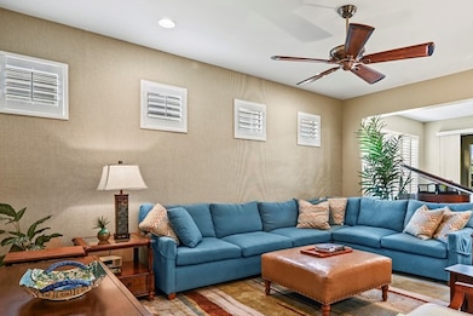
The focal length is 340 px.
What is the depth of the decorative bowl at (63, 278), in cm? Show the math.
Endpoints: (19, 279), (104, 277)
True span ≈ 35.4 cm
Span in pixels = √((104 - 19)² + (279 - 277)²) = 85 px
Distance = focal length · true span / span in pixels = 340 · 35.4 / 85 = 141.6 cm
